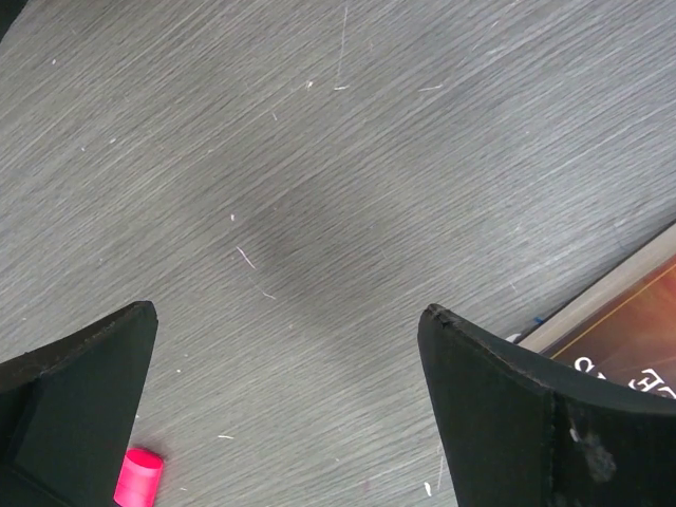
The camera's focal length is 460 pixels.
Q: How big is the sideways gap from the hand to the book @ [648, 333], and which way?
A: Right: 175 mm.
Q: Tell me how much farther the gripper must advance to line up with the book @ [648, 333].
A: About 30 mm.
